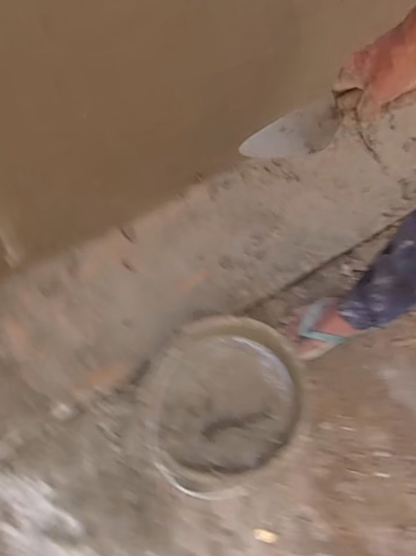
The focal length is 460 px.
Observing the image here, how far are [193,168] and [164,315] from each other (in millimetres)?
385

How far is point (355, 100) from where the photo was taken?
23.96 inches

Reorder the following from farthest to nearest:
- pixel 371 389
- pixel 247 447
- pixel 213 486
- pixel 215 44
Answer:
pixel 371 389 > pixel 215 44 > pixel 247 447 > pixel 213 486

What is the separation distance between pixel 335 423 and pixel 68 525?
1.993 ft

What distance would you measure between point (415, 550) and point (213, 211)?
2.809 ft

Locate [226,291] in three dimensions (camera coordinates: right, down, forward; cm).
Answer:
(4.2, 3.3, 111.8)

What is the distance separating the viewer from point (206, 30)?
92.5 centimetres

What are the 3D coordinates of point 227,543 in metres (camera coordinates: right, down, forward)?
(0.039, 0.533, 0.935)

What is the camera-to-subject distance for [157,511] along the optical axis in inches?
38.04

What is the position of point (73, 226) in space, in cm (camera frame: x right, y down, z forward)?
(-32.3, -12.3, 107.6)

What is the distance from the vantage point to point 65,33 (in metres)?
0.74

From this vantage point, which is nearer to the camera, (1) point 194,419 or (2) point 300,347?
(1) point 194,419

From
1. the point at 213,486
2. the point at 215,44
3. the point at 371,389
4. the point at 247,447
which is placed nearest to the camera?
the point at 213,486

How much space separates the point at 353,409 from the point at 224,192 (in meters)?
0.62

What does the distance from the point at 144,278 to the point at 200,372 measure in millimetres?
305

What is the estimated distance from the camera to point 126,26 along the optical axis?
2.699 ft

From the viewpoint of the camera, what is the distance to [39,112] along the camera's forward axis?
2.707 ft

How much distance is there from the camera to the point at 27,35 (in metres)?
0.69

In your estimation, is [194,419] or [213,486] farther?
[194,419]

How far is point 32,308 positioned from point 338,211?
0.81m

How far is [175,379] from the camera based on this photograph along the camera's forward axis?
2.852 ft

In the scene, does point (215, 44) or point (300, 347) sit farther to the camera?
point (300, 347)

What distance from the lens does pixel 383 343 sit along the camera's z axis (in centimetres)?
111.0
